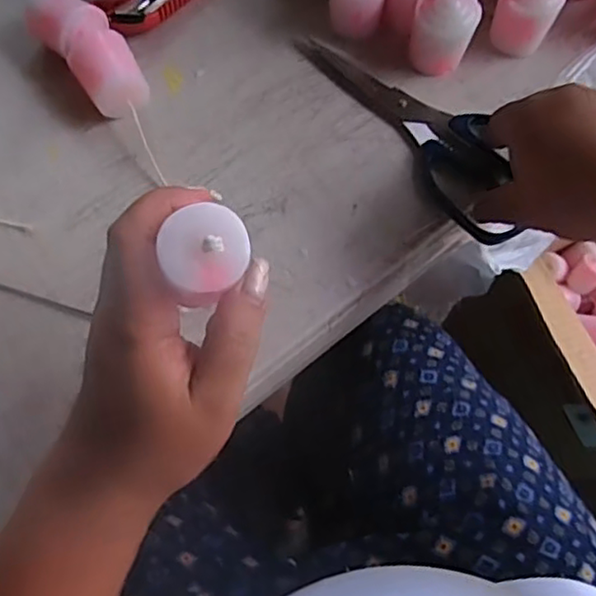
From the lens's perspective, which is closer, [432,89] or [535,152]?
[535,152]

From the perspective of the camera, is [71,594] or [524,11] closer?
[71,594]

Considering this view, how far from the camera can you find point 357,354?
1.751ft

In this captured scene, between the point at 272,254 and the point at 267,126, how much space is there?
9.0cm

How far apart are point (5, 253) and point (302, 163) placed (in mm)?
181

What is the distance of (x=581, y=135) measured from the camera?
281 mm

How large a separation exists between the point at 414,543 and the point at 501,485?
71mm

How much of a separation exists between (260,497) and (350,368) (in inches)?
4.92

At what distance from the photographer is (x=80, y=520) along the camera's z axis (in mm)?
247

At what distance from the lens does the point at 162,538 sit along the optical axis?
463mm

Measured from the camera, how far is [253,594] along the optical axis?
41.1 cm

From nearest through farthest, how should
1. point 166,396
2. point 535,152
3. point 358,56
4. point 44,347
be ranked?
point 166,396 < point 535,152 < point 44,347 < point 358,56

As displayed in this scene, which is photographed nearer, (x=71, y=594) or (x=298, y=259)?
(x=71, y=594)

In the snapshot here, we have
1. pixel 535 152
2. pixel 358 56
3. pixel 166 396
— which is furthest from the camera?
pixel 358 56

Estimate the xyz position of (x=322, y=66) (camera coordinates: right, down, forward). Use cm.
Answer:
(1.6, -15.0, 41.5)

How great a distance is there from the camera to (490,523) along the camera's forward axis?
412 mm

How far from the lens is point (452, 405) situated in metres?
0.483

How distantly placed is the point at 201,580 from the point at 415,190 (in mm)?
294

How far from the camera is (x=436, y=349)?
21.03 inches

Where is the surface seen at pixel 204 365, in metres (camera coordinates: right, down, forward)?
(-0.036, 0.026, 0.242)

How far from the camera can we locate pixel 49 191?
0.380 metres

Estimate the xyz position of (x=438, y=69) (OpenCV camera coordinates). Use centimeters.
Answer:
(8.9, -14.5, 40.9)

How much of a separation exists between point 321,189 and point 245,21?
14.0 centimetres
